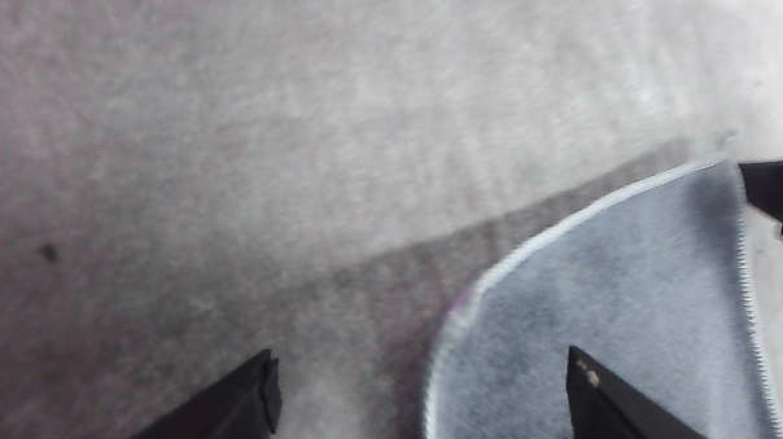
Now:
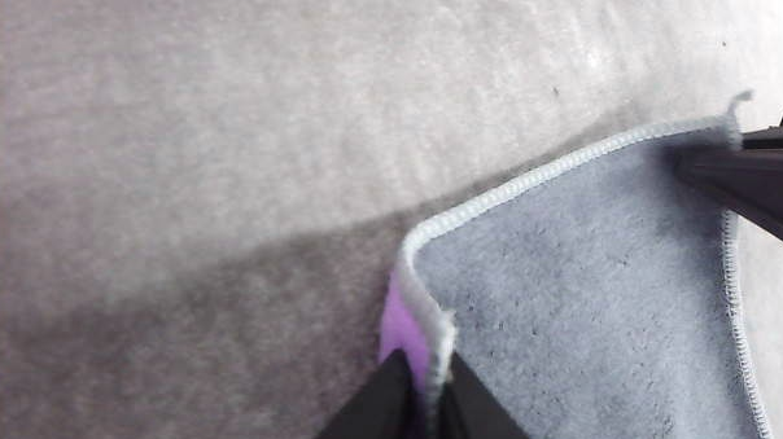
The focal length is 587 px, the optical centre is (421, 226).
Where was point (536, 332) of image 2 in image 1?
[596, 335]
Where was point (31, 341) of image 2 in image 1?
[231, 302]
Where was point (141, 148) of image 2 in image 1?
[307, 154]
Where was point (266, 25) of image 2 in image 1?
[394, 56]
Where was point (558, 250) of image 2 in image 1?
[615, 263]
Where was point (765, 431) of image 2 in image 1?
out of view
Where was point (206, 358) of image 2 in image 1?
[348, 329]
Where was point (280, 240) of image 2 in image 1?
[401, 237]
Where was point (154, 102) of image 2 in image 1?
[316, 117]
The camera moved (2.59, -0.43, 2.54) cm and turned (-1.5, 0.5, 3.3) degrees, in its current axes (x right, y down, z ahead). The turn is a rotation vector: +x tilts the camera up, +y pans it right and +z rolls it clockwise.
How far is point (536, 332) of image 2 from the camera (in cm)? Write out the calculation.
Match in image 1: (596, 335)
Lens distortion: small
Corrected for the turn = (596, 335) rotated by (1.5, -0.5, -3.3) degrees = (595, 309)
Disparity in x = 595 - 536 = 59 px
Pixels from centre = 595 - 421 = 174 px
Depth = (focal length * move right - pixels from centre * move ahead) / disparity = (587 * 2.59 - 174 * 2.54) / 59 = (1520.33 - 441.96) / 59 = 1078.37 / 59 = 18.3 cm
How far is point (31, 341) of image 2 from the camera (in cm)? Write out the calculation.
Match in image 1: (231, 302)
Lens distortion: small
Corrected for the turn = (231, 302) rotated by (1.5, -0.5, -3.3) degrees = (230, 298)
Disparity in x = 230 - 31 = 199 px
Pixels from centre = 230 - 421 = -191 px
Depth = (focal length * move right - pixels from centre * move ahead) / disparity = (587 * 2.59 - (-191) * 2.54) / 199 = (1520.33 - (-485.14)) / 199 = 2005.47 / 199 = 10.1 cm
